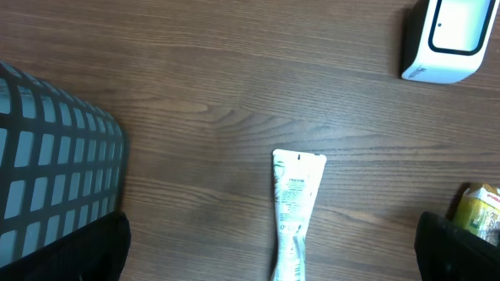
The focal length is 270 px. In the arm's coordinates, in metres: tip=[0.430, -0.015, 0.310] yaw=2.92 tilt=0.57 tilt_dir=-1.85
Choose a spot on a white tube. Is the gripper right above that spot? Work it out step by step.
White tube: pixel (298, 166)
Going straight down, the gripper lands at: (260, 176)
Error right in the picture ≈ 0.053 m
Error up in the picture ≈ 0.015 m
Picture right, in the arm's axes = (cos(yaw), sin(yaw)) = (cos(2.92), sin(2.92)) = (-0.976, 0.220)
Picture up, in the arm's axes = (-sin(yaw), cos(yaw)) = (-0.220, -0.976)
Move = error right × picture right + error up × picture up = 0.053 × (-0.976, 0.220) + 0.015 × (-0.220, -0.976) = (-0.055, -0.003) m
New position = tip + move = (0.430, -0.015) + (-0.055, -0.003) = (0.375, -0.018) m
Distance to move = √((-0.055)² + (-0.003)²) = 0.055 m
Lined up (within 0.02 m)? 0.055 ≥ 0.02, so no
